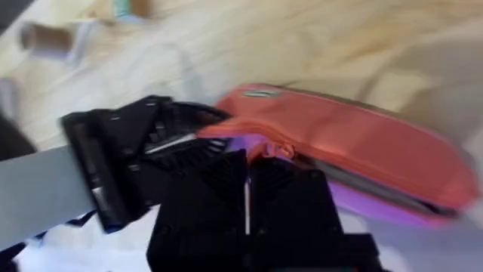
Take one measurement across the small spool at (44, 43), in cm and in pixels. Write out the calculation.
True size ~ 5.3 cm
Edges: (42, 57), (48, 26)
Size in pixels = sqrt((48 - 42)**2 + (57 - 26)**2) = 32 px
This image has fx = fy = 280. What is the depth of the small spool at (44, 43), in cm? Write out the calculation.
Depth = focal length * true size / size in pixels = 280 * 5.3 / 32 = 46.4 cm
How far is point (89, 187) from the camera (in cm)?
21.4
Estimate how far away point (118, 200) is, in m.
0.213
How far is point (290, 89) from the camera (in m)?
0.294
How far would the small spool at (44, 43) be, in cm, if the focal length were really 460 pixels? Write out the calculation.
Depth = focal length * true size / size in pixels = 460 * 5.3 / 32 = 76.2 cm
